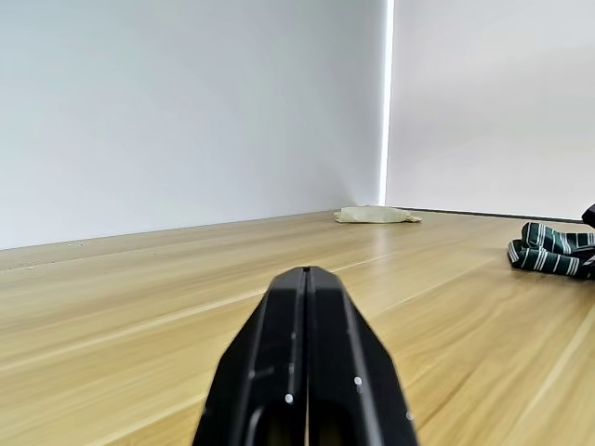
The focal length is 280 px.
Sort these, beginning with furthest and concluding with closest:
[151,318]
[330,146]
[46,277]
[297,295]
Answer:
[330,146]
[46,277]
[151,318]
[297,295]

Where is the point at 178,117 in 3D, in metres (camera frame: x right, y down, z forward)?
(-0.263, -0.265, 0.605)

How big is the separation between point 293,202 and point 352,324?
77.6 cm

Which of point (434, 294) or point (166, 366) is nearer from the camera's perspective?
point (166, 366)

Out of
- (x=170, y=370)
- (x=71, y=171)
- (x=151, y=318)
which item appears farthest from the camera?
(x=71, y=171)

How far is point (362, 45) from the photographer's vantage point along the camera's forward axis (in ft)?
2.795

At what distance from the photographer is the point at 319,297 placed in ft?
0.237

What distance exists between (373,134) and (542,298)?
2.523 ft

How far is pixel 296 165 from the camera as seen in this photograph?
32.11 inches

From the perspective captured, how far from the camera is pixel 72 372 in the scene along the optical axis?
188 mm

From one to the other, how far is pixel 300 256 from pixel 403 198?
62.6cm

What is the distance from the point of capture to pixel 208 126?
65.0cm

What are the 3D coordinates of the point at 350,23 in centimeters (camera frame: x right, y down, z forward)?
(14.4, -63.4, 82.2)

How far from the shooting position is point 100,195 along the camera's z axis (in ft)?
1.829

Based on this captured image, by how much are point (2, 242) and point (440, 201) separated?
103.3cm

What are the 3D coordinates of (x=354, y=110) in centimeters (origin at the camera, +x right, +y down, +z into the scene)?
(16.6, -40.9, 88.1)

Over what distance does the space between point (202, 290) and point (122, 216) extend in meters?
0.386

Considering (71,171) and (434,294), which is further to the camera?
(71,171)

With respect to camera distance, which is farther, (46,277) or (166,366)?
(46,277)

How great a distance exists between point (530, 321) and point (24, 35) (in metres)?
0.772

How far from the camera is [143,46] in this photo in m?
0.539

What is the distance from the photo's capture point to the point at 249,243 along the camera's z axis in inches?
20.46

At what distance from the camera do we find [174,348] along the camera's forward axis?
21.7cm
